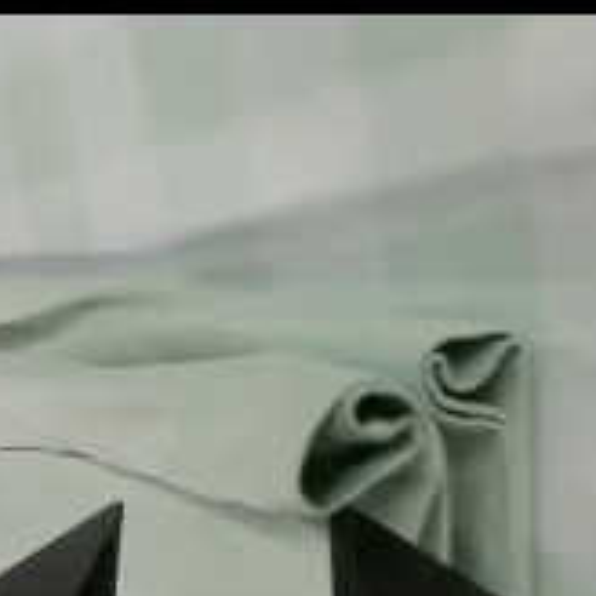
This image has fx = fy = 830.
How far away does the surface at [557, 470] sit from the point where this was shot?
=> Measured from the camera, the surface at [557, 470] is 0.204 m away.
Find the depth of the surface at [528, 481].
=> From where the picture was taken, the surface at [528, 481] is about 0.206 m away.
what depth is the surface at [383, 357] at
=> From the viewpoint of this photo, the surface at [383, 357] is 0.217 m away.
